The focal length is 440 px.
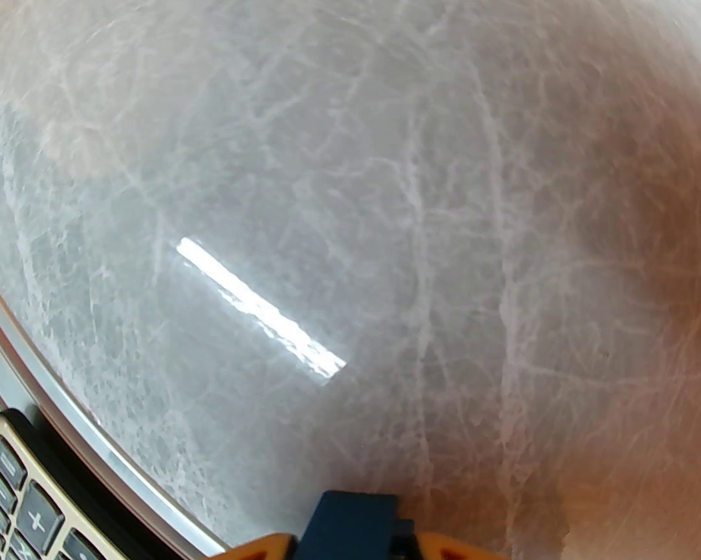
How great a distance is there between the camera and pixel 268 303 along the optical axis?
100mm

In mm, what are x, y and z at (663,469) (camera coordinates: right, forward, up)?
(84, 83, -47)

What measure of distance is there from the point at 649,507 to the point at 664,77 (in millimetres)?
114

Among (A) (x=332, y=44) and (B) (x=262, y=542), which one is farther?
(A) (x=332, y=44)

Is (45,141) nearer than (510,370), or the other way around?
(510,370)

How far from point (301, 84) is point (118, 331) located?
0.08m

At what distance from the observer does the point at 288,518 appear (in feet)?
0.34

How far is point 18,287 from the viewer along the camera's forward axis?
0.12m

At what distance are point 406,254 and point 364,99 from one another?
1.46 inches

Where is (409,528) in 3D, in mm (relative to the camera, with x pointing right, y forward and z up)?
(15, 92, -59)

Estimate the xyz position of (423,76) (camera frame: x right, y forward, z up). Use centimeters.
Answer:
(1.7, 9.0, 4.7)

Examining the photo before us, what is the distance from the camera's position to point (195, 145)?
0.10 meters

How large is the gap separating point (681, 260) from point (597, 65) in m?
0.05

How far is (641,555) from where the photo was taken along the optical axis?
0.275ft

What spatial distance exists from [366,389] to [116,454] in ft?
0.28

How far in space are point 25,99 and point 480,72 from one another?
15.6 centimetres

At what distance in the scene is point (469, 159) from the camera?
8.9 cm

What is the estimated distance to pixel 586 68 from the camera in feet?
0.27

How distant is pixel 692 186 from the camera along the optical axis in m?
0.08

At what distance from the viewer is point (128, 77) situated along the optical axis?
0.10 meters
